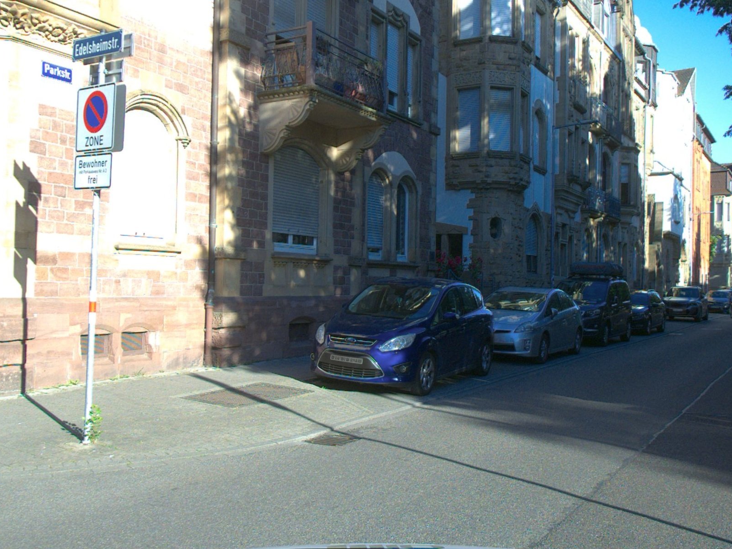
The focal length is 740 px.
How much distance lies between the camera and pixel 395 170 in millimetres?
17583

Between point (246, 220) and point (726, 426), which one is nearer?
point (726, 426)

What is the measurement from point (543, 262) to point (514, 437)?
20484 millimetres

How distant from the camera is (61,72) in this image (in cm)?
966

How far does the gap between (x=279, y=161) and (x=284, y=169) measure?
173 millimetres

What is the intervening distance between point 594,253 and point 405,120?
19.1 m

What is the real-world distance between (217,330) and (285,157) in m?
3.63

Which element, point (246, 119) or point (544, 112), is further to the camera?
point (544, 112)

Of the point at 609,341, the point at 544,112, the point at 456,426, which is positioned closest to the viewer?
the point at 456,426

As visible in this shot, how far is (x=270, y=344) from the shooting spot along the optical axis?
13.0m

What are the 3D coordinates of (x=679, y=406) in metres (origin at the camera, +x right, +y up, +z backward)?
(4.34, -1.74, -10.35)

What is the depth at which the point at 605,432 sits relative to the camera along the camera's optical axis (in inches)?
328

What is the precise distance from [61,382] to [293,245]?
552 centimetres

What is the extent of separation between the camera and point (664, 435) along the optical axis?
8.26 m

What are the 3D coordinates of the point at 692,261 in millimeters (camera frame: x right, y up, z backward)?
(26370, 1022, -60446)

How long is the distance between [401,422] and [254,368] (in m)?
4.26

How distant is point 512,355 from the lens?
14.8 metres

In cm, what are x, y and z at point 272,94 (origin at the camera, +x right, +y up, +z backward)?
(-162, 297, -1272)

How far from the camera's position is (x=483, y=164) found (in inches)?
948

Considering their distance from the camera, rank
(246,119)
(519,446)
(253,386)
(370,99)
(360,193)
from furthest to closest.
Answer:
1. (360,193)
2. (370,99)
3. (246,119)
4. (253,386)
5. (519,446)

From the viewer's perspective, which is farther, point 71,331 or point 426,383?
point 426,383

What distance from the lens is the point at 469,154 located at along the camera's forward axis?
24536 millimetres

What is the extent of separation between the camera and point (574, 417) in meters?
9.35
